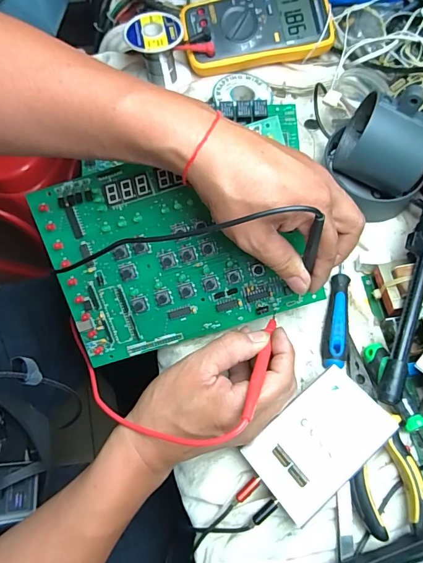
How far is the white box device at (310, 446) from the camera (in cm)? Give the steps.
Edges: (270, 491), (369, 396)
Physical span: about 10.7 cm
Span in the image = sqrt((369 - 270)^2 + (491 - 396)^2) = 137 px
Focal length: about 400 px
Depth = focal length * physical span / span in the image = 400 * 10.7 / 137 = 31.2 cm
